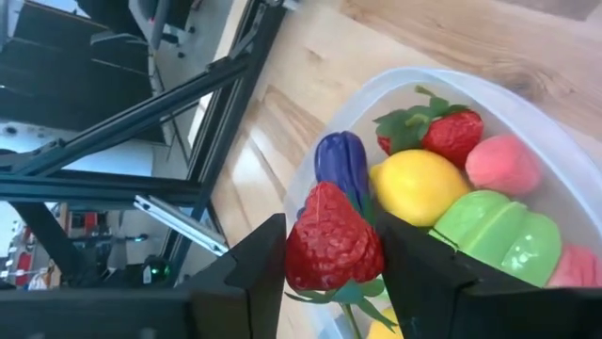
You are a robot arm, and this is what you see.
1. How far is the fingertip position from the red strawberry located at (333, 241)?
1.6 cm, roughly.
2. How far is the lemon located at (419, 183) from my fingertips?
Around 7.4 cm, I'd say.
